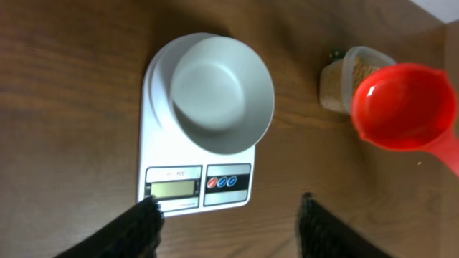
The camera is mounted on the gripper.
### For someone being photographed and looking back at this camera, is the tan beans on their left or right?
left

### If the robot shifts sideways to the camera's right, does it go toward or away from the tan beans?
toward

